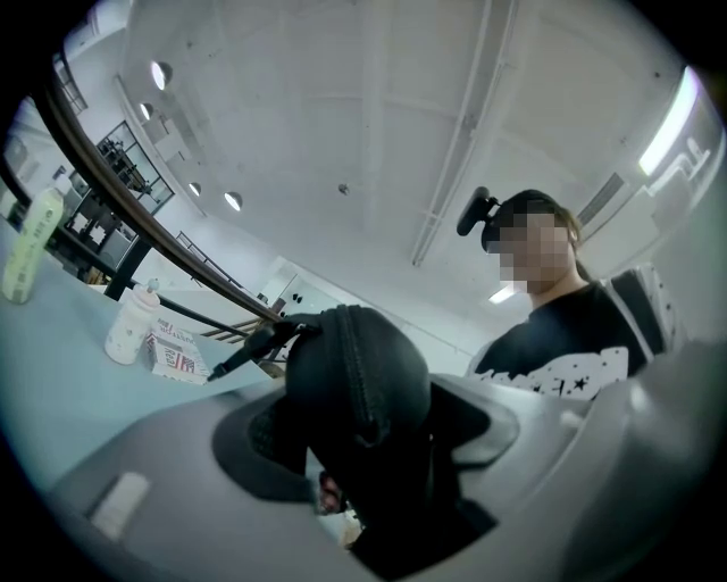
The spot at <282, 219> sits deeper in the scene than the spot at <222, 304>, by 1.8 metres.
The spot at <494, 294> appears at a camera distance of 2.5 metres.
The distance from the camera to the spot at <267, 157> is 3.1 metres.
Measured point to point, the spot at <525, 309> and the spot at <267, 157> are 6.7 metres apart.
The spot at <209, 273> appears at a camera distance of 0.6 metres.
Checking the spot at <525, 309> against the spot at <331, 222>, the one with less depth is the spot at <525, 309>.
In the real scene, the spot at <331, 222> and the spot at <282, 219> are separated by 1.4 metres, point to point.
